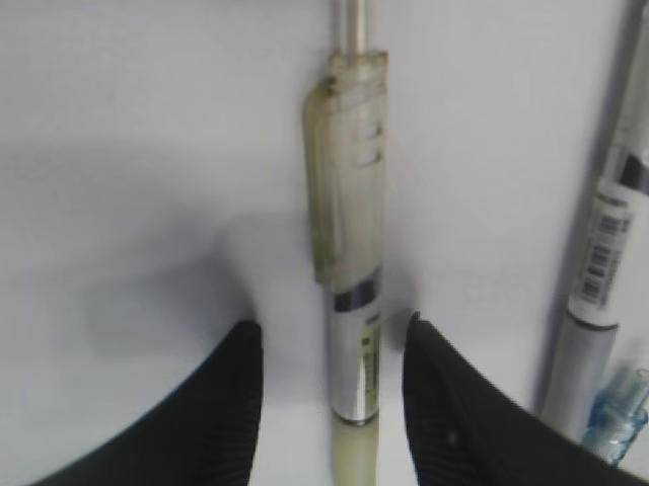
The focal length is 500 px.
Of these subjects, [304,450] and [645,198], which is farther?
[304,450]

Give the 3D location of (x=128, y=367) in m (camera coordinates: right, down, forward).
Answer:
(-0.046, 0.033, 0.119)

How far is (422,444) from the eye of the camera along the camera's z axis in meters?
0.10

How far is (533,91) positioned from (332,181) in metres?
0.04

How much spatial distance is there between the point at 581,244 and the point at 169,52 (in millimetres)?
97

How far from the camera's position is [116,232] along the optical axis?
0.10 meters

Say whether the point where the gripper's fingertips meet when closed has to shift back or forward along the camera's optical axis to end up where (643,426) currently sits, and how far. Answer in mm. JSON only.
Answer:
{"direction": "forward", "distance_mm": 28}

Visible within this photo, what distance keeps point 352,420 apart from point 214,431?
0.174 feet

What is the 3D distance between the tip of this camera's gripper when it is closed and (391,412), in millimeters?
28

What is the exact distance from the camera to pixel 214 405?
3.24 inches

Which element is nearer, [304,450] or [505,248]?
[505,248]

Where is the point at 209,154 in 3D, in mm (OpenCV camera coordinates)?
(-23, -14, 98)

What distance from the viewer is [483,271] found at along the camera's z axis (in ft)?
0.38

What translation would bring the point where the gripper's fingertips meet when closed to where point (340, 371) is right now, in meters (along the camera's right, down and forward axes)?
(0.001, 0.002, -0.006)

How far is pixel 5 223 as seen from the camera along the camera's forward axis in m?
0.10

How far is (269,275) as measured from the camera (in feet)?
0.37

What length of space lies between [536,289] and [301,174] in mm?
64

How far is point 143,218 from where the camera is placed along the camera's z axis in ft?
0.34

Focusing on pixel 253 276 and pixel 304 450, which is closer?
pixel 253 276

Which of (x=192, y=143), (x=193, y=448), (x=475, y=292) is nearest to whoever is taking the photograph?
(x=193, y=448)

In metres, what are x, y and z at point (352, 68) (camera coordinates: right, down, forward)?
(0.005, -0.027, 0.087)

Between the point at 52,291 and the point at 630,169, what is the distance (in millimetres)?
122

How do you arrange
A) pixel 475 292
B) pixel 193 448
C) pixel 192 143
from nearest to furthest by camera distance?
pixel 193 448, pixel 192 143, pixel 475 292

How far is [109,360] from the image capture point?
11.7 cm

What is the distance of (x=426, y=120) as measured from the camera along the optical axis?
99 mm

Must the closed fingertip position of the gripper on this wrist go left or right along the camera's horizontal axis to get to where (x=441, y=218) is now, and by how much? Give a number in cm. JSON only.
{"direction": "right", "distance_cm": 2.3}

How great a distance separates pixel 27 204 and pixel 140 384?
5.0 cm
